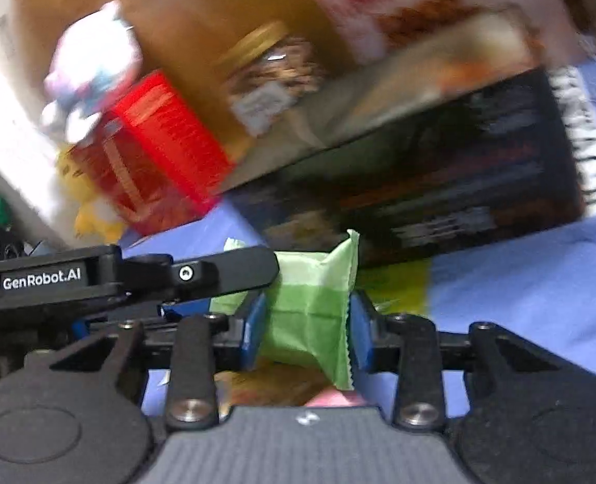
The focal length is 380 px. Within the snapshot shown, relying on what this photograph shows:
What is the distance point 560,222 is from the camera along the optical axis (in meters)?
0.158

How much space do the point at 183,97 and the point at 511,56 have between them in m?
0.508

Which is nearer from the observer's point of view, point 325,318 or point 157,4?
point 325,318

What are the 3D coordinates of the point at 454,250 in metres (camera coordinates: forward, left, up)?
(0.195, -0.083, -0.006)

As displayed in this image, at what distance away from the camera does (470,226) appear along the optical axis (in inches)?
7.18

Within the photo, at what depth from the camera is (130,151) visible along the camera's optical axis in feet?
1.564

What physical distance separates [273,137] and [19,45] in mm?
732

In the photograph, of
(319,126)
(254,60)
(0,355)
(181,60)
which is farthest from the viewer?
(181,60)

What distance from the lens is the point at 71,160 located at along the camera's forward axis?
58.5cm

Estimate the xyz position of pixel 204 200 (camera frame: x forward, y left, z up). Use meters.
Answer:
(0.523, 0.129, 0.056)

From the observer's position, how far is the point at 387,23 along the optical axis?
0.946 feet

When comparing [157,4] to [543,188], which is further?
[157,4]

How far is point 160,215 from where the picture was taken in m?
0.562

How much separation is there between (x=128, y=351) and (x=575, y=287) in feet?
0.529

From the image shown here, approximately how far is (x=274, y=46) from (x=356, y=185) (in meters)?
0.243

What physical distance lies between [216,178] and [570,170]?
0.472m

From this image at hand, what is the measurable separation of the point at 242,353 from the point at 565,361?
75 millimetres

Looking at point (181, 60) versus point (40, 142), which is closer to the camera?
point (181, 60)

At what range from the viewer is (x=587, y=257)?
0.438 ft

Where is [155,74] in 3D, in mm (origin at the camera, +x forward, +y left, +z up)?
(479, 202, 230)

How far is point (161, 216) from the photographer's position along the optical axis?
56.5cm

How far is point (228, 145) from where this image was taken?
0.569 meters

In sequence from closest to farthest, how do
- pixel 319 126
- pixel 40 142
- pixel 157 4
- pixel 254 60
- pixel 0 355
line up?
pixel 0 355 → pixel 319 126 → pixel 254 60 → pixel 157 4 → pixel 40 142
